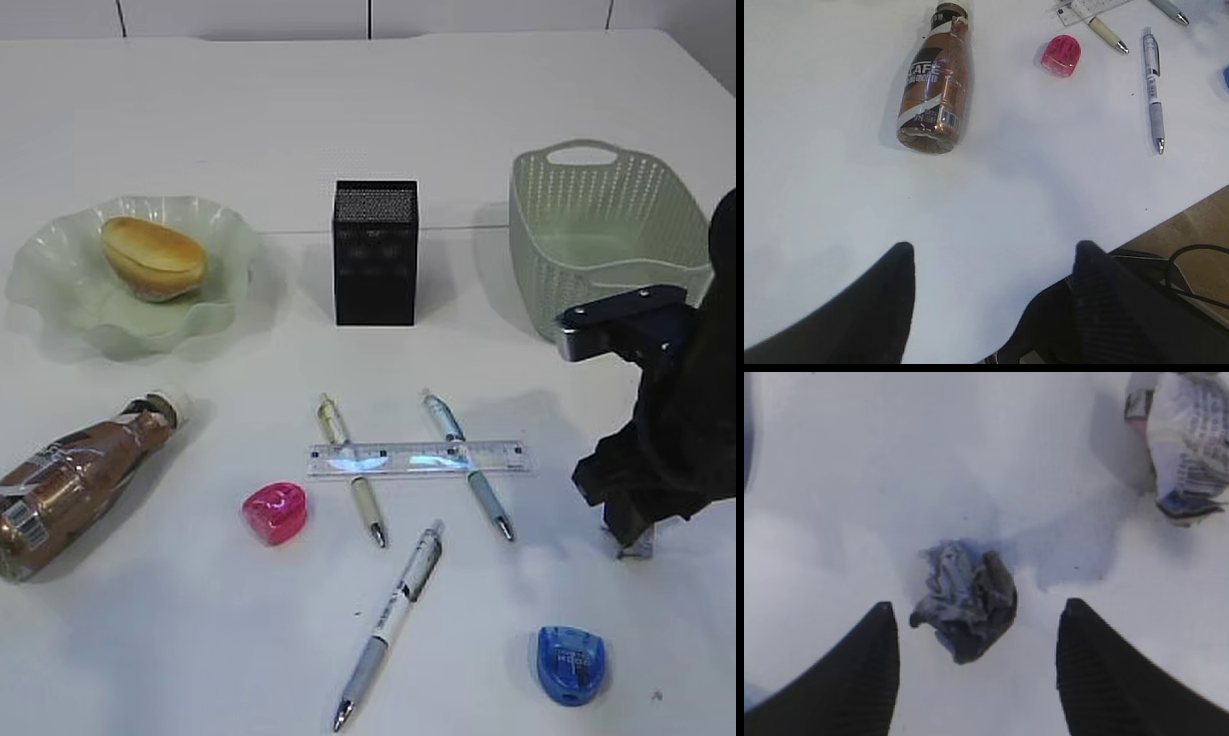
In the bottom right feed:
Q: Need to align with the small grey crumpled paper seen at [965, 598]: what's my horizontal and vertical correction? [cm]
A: Left 0.2 cm, up 0.5 cm.
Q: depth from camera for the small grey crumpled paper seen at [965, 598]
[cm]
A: 12.0 cm.
